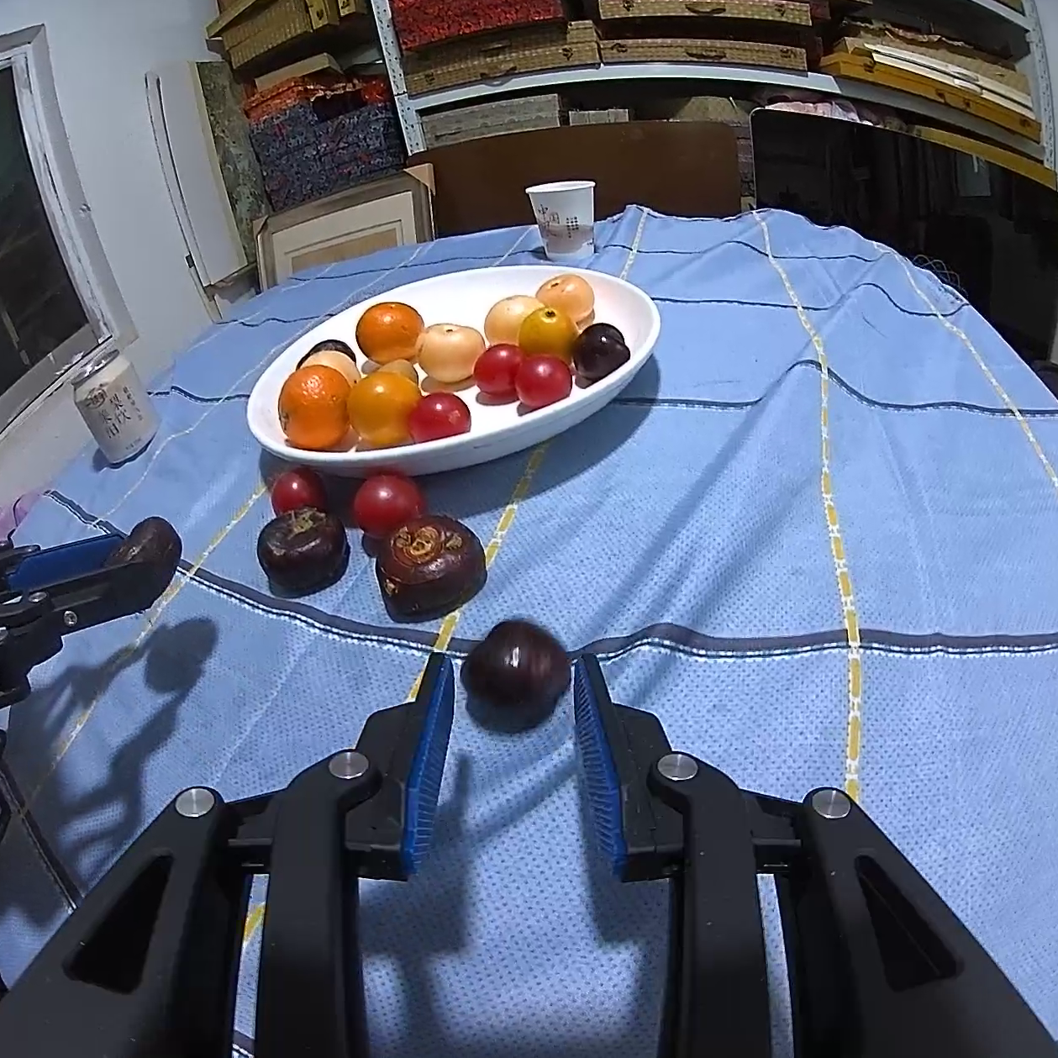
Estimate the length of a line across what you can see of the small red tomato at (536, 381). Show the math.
Real span ≈ 2.8 cm
Endpoints: (516, 390), (569, 368)
Apparent span = √((569 - 516)² + (390 - 368)²) = 57 px
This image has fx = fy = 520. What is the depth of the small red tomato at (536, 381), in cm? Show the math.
Distance from the camera = focal length · real span / apparent span = 520 · 2.8 / 57 = 25.5 cm
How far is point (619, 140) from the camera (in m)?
1.01
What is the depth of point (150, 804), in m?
0.14
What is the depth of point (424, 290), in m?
0.38
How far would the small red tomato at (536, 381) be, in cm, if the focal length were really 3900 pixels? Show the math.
Distance from the camera = focal length · real span / apparent span = 3900 · 2.8 / 57 = 191.6 cm
